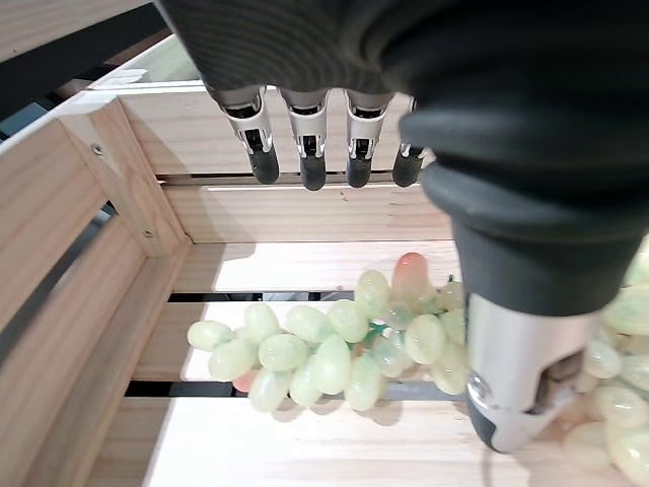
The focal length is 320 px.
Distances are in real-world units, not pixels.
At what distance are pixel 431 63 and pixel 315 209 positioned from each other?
246 millimetres

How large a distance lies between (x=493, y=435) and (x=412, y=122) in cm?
8.4

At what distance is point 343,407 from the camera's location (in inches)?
7.80

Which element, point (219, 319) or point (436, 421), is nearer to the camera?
point (436, 421)

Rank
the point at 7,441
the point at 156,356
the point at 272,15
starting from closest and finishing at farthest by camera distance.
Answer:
the point at 272,15 < the point at 7,441 < the point at 156,356

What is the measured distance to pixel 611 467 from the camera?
0.160m

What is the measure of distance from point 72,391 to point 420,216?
287 mm

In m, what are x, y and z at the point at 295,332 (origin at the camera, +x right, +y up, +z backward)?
(-0.024, -0.045, -0.206)

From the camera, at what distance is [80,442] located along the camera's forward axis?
0.616 ft

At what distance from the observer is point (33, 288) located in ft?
0.595

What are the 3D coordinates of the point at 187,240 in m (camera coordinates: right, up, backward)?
(-0.143, 0.021, -0.317)

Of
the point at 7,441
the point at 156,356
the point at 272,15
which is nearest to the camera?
the point at 272,15

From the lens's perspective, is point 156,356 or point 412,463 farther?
point 156,356

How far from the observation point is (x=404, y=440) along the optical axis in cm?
18.5

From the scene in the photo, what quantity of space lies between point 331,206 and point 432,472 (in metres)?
0.209

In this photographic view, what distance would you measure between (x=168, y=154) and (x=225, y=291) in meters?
0.123

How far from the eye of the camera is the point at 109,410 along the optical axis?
0.206 metres

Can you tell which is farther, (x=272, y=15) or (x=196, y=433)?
(x=196, y=433)

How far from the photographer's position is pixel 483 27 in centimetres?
4.3

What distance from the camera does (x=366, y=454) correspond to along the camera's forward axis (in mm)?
183

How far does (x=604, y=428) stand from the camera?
0.545 ft

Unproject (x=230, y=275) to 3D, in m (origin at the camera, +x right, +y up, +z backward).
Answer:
(-0.094, -0.012, -0.296)

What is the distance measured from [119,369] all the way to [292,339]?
125 mm
